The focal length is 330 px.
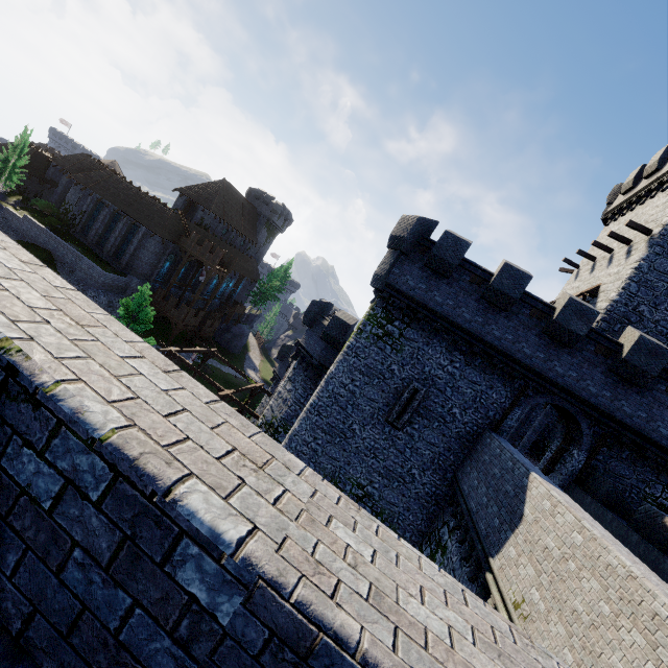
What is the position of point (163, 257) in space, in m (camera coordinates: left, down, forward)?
(21.09, -9.48, 41.28)

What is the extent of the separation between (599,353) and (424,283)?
7958mm

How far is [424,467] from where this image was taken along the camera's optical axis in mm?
16109

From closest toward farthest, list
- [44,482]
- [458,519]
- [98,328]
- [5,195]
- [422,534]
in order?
1. [44,482]
2. [98,328]
3. [458,519]
4. [422,534]
5. [5,195]

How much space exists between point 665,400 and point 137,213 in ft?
160

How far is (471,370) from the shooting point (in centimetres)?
1588

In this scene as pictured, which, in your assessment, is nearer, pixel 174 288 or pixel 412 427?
pixel 412 427

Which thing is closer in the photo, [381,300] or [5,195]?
[381,300]

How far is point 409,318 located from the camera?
16.6m

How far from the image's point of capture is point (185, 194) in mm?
48812

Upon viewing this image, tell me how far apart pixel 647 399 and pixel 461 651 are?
17696 mm

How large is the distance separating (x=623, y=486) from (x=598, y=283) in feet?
43.5

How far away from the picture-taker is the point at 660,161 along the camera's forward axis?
22.3m

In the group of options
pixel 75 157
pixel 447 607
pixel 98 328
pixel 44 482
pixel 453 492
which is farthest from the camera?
pixel 75 157

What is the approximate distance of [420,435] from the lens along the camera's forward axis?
16219mm

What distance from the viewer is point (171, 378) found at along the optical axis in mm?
2250

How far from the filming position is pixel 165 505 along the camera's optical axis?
4.53 feet

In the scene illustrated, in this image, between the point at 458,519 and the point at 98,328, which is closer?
the point at 98,328

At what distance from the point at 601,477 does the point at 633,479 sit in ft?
7.27

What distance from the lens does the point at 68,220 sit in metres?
42.4

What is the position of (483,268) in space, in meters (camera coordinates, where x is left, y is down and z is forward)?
(-6.96, -3.03, 15.53)

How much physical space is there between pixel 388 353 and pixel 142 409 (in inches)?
608

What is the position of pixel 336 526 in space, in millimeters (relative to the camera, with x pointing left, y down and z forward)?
(-14, 1041, 1806)
